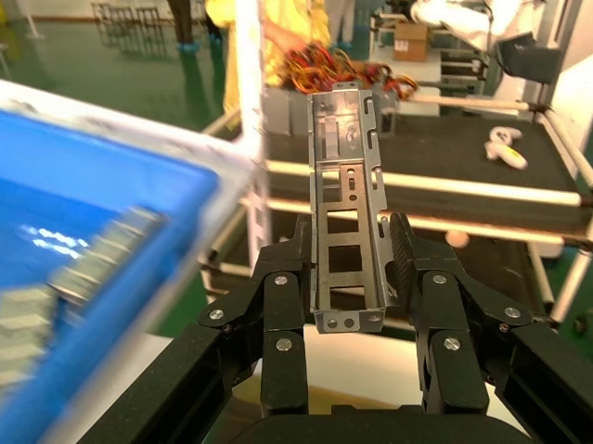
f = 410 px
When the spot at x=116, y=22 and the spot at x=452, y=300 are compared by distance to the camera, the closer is the spot at x=452, y=300.
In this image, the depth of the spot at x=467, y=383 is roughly 0.080 meters.
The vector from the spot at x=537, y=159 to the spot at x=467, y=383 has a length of 1.256 meters.
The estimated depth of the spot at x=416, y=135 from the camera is 1.219 meters.
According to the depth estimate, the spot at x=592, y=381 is 0.079 meters from the camera.
